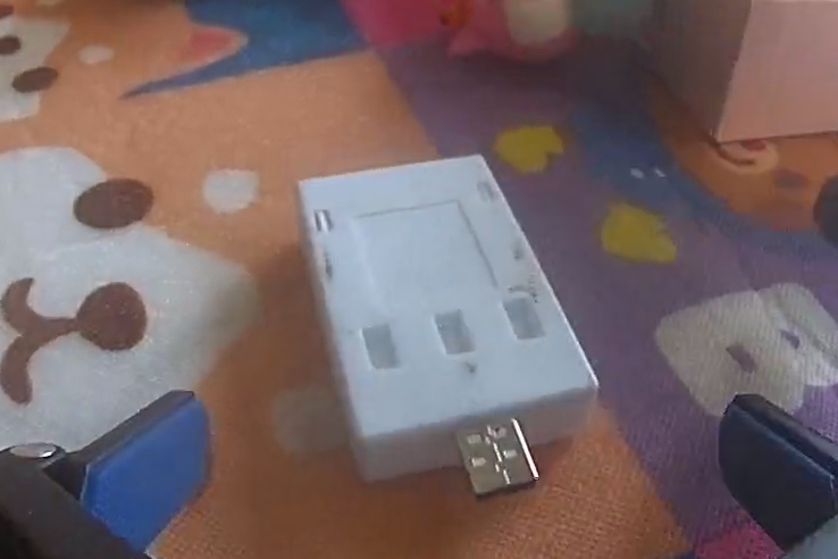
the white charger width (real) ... 49 mm
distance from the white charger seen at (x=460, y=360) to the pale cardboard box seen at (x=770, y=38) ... 137 mm
